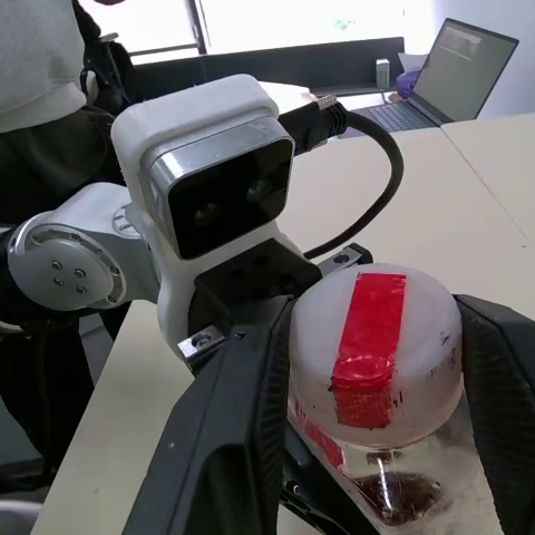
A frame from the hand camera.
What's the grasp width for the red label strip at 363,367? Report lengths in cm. 1.1 cm.
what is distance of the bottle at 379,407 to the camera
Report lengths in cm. 8.5 cm.
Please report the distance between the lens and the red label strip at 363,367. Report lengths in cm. 8.4 cm.
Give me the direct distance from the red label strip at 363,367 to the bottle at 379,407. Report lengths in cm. 0.9 cm.
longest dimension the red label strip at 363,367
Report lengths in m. 0.034 m.
